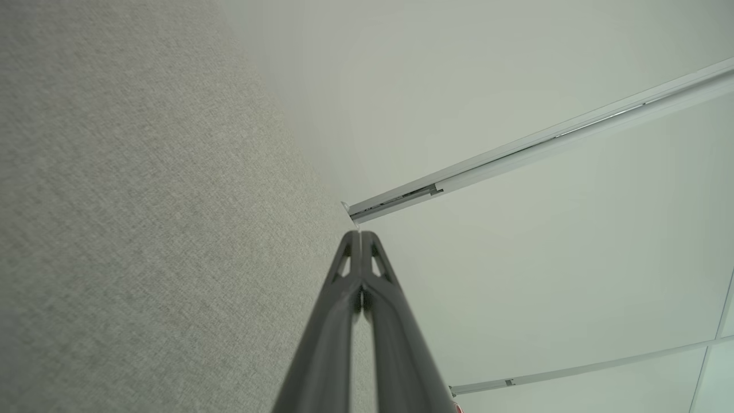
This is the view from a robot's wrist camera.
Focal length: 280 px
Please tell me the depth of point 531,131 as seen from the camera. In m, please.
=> 0.645
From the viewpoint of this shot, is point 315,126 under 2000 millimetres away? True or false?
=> True.
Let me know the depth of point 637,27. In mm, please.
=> 514
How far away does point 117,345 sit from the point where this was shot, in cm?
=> 12.0
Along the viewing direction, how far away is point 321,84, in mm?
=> 657
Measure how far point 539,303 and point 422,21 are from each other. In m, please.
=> 0.904
